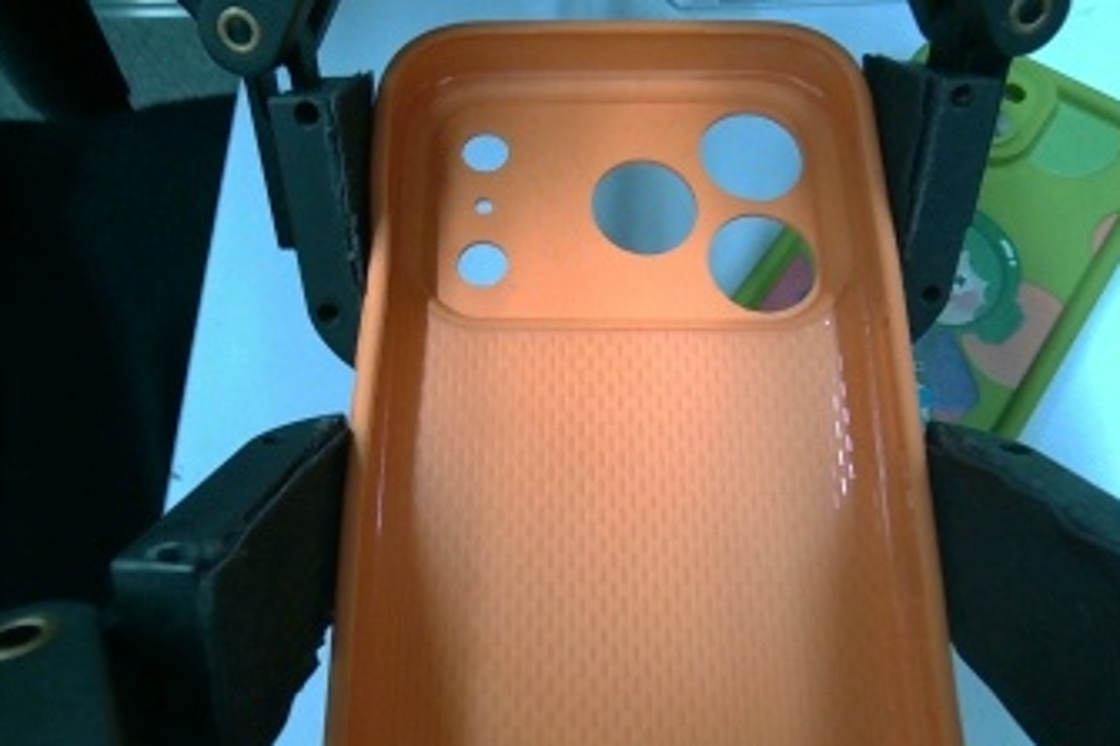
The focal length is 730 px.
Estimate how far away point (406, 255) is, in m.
0.10
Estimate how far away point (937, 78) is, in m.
0.08
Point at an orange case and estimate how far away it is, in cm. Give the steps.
Location: (643, 627)
Edges: (356, 414), (915, 410)
Apparent span = sqrt((915 - 356)^2 + (414 - 410)^2) = 559 px
True span ≈ 6.4 cm
Depth = focal length * true span / apparent span = 730 * 6.4 / 559 = 8.4 cm
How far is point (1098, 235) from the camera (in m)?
0.19
